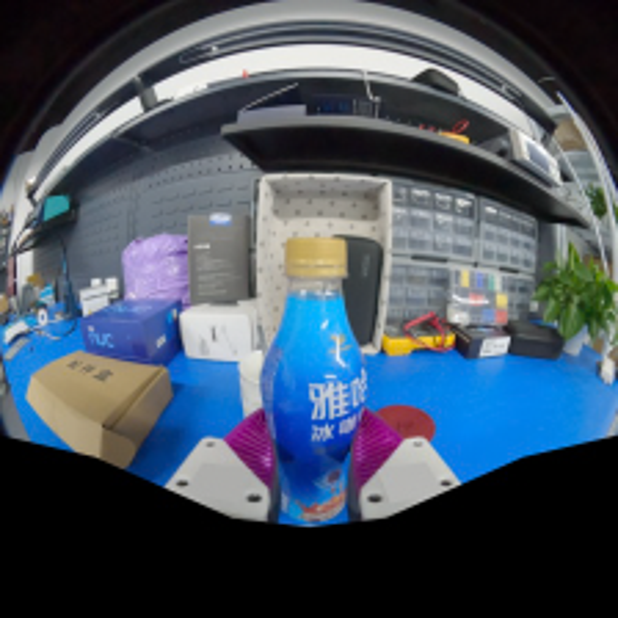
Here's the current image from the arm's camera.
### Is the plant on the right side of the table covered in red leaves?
No, its leaves are green.

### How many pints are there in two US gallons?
16 pints

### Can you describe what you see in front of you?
My gripper is around a blue drink bottle with a gold cap, over a blue work surface with boxes, storage drawers, a plant and shelves behind it.

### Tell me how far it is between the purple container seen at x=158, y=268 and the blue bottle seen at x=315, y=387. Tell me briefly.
Approximately 53.6 cm.

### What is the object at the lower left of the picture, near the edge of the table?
It is a brown cardboard box with dark writing on it.

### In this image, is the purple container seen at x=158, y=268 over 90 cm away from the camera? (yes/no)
no

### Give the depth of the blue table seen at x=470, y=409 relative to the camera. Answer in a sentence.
I'd say 27.9 cm.

